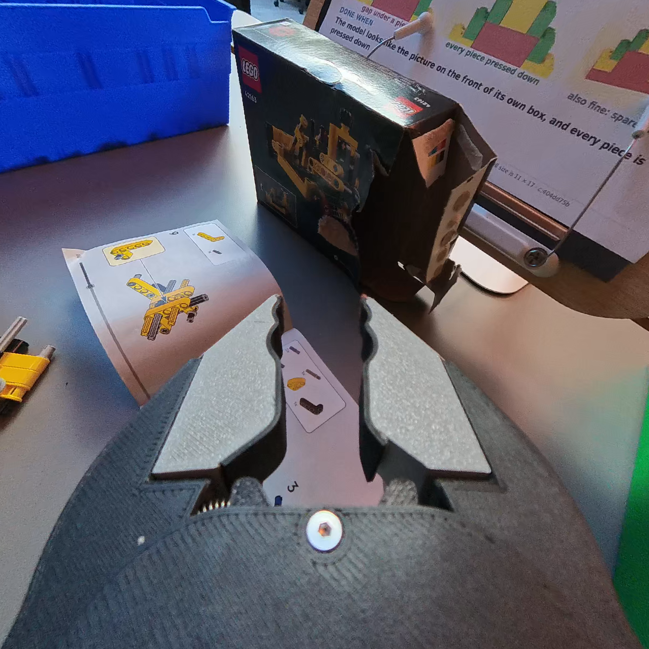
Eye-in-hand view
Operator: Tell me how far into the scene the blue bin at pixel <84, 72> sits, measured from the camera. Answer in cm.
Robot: About 24.2cm from the camera.
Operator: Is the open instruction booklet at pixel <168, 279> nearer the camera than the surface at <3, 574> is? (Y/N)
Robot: N
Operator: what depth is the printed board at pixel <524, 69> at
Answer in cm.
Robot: Roughly 18.3cm.
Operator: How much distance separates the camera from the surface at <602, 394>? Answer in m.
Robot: Approximately 0.219m.
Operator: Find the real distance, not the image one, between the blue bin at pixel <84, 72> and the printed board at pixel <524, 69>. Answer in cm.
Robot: ~32.6cm
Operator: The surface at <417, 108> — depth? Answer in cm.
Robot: The depth is 14.6cm.
